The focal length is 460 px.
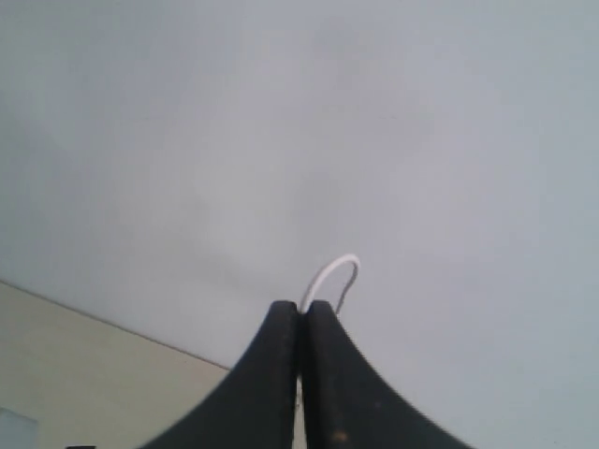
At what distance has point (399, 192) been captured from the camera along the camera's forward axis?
0.477 meters

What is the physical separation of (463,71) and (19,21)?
0.543m

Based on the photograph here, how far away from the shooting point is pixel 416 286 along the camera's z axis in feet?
1.682

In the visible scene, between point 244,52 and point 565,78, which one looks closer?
point 565,78

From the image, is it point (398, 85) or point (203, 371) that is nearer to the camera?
point (398, 85)

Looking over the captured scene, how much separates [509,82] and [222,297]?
1.458 feet

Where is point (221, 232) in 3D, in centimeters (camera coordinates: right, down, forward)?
(-10.0, 3.4, 59.7)

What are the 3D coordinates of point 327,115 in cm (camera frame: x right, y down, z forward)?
(3.0, -9.4, 47.6)

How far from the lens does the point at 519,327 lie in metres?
0.482

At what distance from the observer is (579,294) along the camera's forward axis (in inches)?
17.42

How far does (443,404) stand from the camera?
0.563m

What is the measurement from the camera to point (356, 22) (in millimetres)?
428

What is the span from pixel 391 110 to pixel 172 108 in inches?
10.26

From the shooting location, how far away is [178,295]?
2.226 feet

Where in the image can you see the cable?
(329, 267)

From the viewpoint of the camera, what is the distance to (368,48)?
0.433 meters

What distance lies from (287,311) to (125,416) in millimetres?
609

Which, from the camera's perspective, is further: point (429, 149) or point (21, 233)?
point (21, 233)
